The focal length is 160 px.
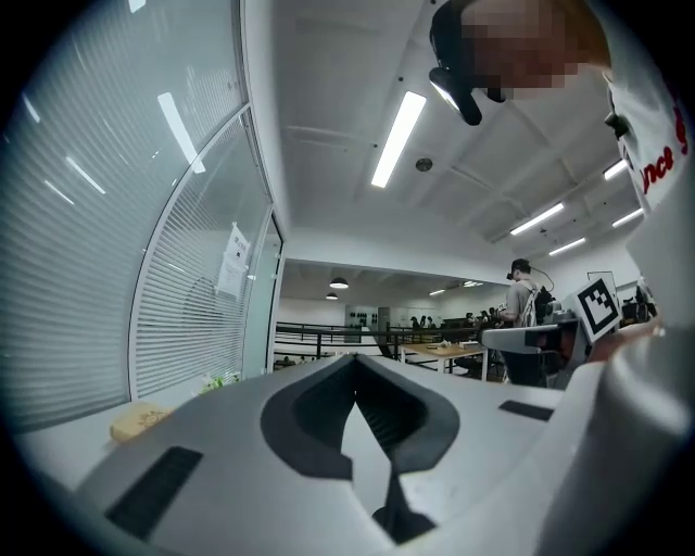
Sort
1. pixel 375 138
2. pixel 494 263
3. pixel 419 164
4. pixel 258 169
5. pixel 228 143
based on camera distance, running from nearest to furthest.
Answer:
pixel 228 143
pixel 258 169
pixel 419 164
pixel 375 138
pixel 494 263

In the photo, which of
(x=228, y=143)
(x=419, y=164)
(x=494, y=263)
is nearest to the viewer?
(x=228, y=143)

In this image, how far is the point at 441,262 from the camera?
130.26 inches

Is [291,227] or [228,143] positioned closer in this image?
[228,143]

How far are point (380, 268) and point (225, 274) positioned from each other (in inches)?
96.81

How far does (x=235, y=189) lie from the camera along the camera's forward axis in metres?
0.897

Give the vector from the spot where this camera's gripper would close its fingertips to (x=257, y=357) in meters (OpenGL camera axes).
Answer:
(-1.134, -0.936, -1.601)

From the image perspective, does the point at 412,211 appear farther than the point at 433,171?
Yes

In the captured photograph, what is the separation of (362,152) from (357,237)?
147.4 cm

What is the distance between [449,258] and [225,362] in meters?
4.103

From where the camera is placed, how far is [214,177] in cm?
65.9

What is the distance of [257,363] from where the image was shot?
1694 mm

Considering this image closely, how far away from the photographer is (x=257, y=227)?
1.426 m

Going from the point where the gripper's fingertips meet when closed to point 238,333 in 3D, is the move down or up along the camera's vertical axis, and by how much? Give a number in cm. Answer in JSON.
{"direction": "down", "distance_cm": 42.5}

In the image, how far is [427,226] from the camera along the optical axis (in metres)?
3.490

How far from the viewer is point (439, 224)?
3590 millimetres

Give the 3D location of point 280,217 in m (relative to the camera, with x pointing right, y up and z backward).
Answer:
(-0.958, 0.803, -2.068)

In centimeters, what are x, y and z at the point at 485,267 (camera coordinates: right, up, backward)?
(356.2, 23.0, -360.7)

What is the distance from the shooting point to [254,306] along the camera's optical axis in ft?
5.246

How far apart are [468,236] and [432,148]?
104.83 inches

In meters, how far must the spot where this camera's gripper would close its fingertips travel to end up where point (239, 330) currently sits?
1.484

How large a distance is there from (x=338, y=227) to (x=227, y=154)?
7.817 ft

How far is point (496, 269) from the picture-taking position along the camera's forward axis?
3.691 meters

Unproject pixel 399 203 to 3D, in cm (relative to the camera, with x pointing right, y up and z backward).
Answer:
(106.9, 161.9, -338.6)

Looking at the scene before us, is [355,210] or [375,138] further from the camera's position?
[355,210]

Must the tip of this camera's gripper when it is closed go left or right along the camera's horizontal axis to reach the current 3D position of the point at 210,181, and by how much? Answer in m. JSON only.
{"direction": "left", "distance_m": 0.752}

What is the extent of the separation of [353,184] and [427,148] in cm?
144.0
